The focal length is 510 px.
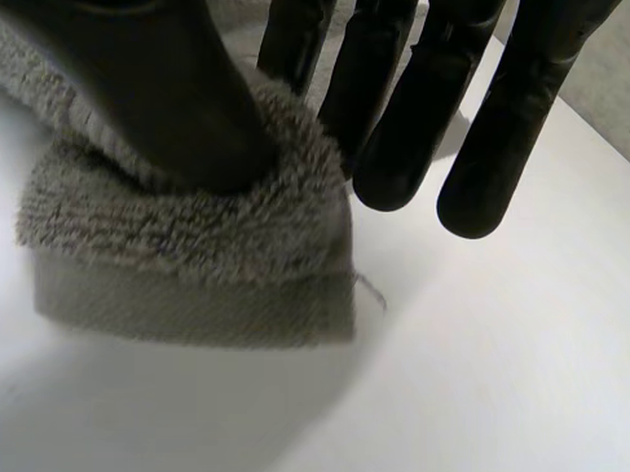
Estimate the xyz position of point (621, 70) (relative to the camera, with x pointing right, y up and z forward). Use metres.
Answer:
(0.329, 0.178, 0.538)

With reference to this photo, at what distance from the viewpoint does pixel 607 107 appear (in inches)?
21.96

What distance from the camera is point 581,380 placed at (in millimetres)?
315

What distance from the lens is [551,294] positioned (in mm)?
348

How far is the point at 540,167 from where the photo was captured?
1.467ft

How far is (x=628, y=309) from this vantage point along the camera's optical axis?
1.243 ft

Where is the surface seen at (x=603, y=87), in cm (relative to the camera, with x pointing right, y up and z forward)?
(31.8, 16.4, 55.3)

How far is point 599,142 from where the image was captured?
0.551 m

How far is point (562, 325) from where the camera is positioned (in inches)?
13.22

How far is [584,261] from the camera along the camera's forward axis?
1.275 ft

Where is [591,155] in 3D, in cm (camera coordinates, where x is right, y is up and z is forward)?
(28.5, 8.3, 51.9)

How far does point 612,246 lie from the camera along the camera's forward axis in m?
0.422

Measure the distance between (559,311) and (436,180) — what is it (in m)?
0.121
